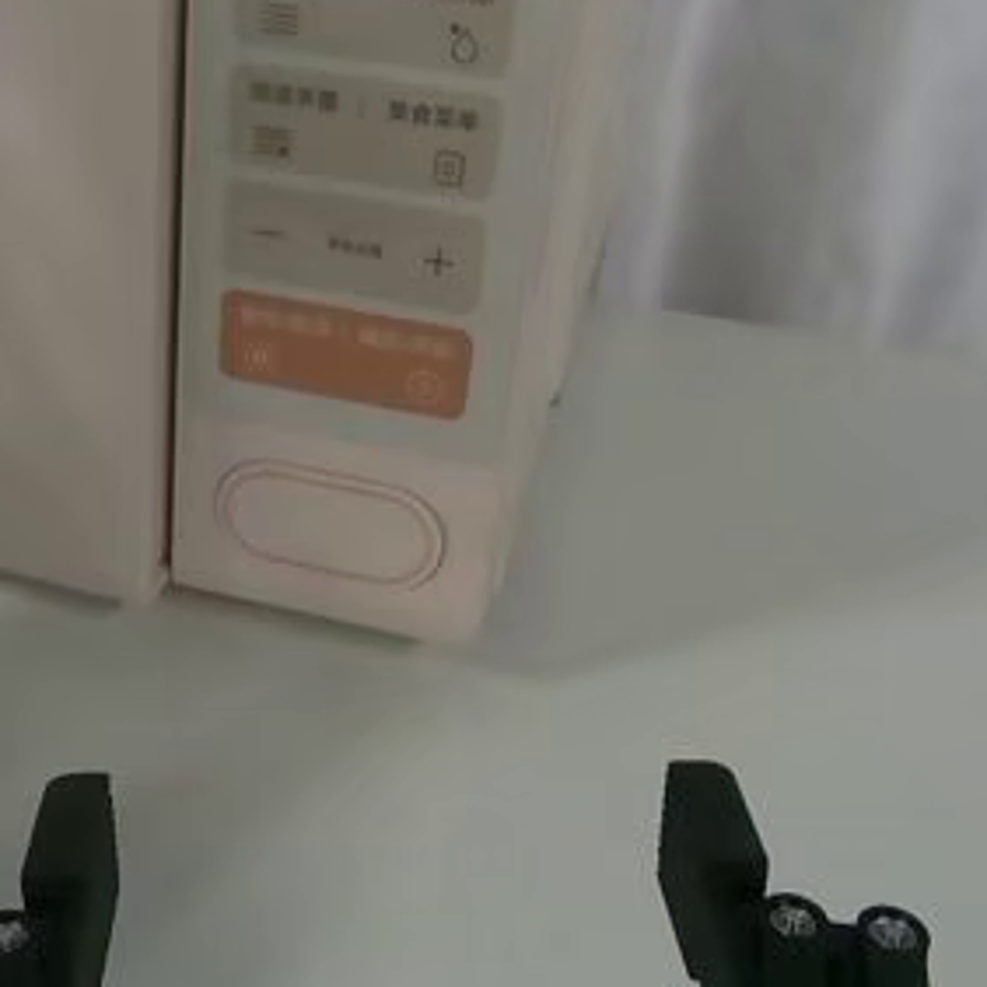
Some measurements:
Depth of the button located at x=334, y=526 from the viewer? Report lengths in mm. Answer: Somewhere near 337 mm.
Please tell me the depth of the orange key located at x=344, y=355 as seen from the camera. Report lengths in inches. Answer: Its depth is about 12.4 in.
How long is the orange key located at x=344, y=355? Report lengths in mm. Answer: I'd say 58 mm.
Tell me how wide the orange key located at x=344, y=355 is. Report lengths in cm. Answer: roughly 2.2 cm
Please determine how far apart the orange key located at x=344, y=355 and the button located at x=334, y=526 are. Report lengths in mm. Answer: About 47 mm apart.
